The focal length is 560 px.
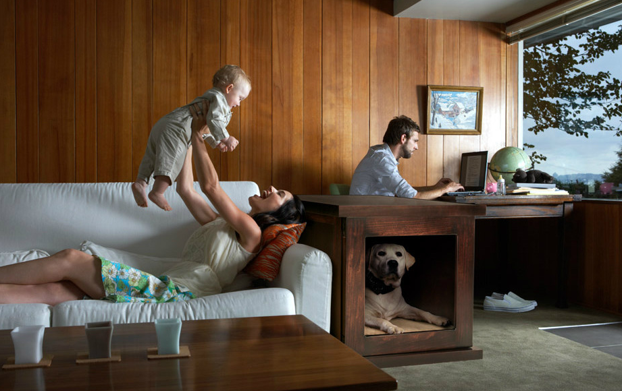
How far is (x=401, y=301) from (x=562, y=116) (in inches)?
83.9

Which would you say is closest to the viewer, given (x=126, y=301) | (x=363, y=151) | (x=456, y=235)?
(x=126, y=301)

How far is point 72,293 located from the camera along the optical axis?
2.06m

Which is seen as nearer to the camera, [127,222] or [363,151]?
[127,222]

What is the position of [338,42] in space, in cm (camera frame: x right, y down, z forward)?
(20, -109, 401)

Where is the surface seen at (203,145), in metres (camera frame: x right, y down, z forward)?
(-0.35, -0.16, 1.83)

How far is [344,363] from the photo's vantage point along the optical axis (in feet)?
4.19

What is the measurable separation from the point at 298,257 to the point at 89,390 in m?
1.16

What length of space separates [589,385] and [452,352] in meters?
0.54

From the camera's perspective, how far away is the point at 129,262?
2483mm

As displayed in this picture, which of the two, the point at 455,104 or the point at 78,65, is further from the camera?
the point at 455,104

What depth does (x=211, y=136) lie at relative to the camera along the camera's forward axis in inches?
65.7

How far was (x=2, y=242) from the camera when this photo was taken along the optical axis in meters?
2.54

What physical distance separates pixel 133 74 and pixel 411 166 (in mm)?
2058

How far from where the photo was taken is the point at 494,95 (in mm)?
4335

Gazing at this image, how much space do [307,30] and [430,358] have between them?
2471mm

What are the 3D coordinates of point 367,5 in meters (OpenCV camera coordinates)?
(0.40, -1.38, 4.07)

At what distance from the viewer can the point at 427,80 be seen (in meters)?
4.20

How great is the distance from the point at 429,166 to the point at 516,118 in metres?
0.81

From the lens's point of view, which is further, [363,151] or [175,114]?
[363,151]

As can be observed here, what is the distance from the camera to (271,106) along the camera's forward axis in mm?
3887

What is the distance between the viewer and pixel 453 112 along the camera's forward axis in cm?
425

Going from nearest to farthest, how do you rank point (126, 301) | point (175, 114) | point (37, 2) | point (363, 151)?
point (175, 114)
point (126, 301)
point (37, 2)
point (363, 151)
